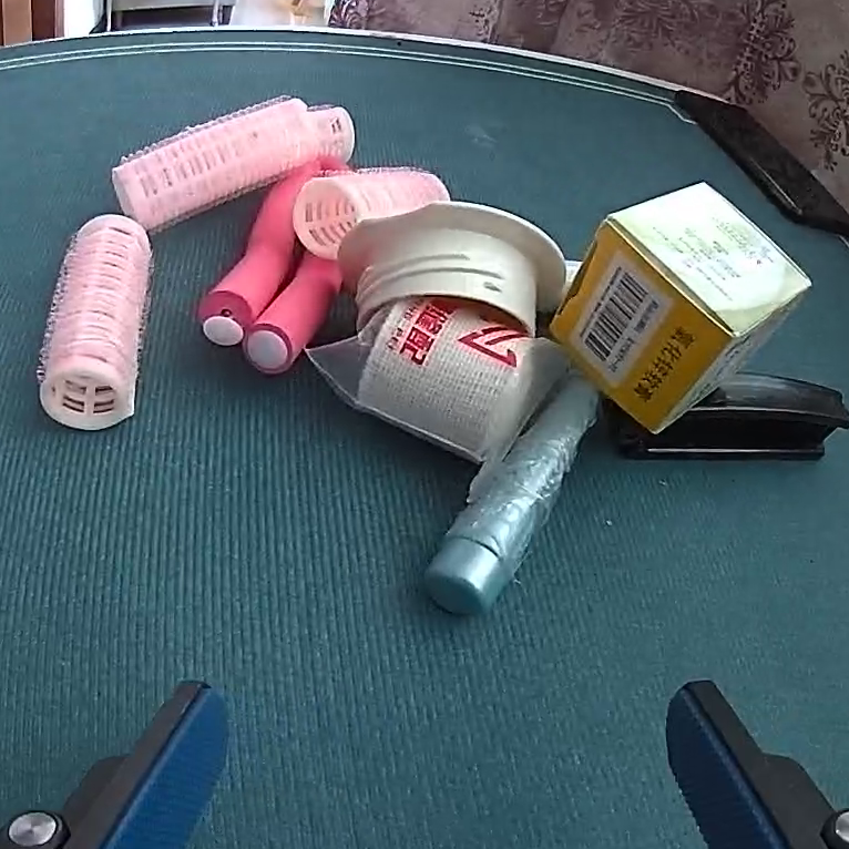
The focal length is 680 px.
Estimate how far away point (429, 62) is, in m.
0.378
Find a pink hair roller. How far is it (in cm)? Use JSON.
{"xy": [92, 338], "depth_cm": 15.8}
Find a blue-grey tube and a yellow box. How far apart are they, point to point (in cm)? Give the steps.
Blue-grey tube: at (480, 554), depth ~ 15.8 cm
Yellow box: at (677, 288), depth ~ 15.2 cm
Difference across the image ~ 8.0 cm
Depth difference = 15.8 - 15.2 = 0.6 cm
Total distance = sqrt(difference across the image**2 + depth difference**2) = sqrt(8.0**2 + 0.6**2) = 8.0 cm
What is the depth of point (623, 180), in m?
0.331
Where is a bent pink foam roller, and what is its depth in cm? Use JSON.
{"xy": [210, 163], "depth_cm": 20.1}
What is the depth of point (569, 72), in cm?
42.5
